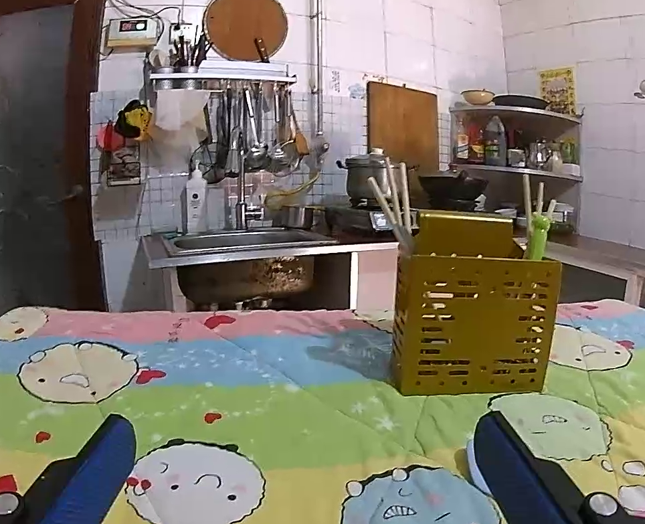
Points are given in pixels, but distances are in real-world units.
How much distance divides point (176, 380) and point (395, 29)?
6.829 feet

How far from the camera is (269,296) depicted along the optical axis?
1281mm

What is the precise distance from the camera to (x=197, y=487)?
0.227 meters

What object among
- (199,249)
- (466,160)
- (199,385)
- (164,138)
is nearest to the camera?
(199,385)

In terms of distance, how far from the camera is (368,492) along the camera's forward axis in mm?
231

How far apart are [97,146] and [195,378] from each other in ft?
4.569

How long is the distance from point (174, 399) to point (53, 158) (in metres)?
1.468

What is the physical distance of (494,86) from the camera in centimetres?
224.5

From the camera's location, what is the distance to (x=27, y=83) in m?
1.228

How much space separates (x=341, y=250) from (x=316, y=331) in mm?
770

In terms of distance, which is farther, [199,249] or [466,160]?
[466,160]

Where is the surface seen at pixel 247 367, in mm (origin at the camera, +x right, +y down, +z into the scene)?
(-75, 104, 400)

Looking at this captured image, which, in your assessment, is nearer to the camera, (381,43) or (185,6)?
(185,6)

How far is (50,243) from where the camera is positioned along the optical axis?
1.392 metres

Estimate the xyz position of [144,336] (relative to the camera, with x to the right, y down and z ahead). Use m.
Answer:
(-0.218, 0.088, 0.469)

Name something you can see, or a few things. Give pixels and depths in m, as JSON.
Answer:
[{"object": "quilt", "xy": [235, 411], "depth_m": 0.321}, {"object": "green utensil", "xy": [536, 237], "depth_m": 0.387}, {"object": "gold perforated utensil holder", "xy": [476, 320], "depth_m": 0.350}, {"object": "door", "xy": [29, 158], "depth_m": 1.294}, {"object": "sink", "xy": [249, 250], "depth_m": 1.138}]

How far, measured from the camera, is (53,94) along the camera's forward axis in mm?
1291

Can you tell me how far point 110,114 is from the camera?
1395 millimetres
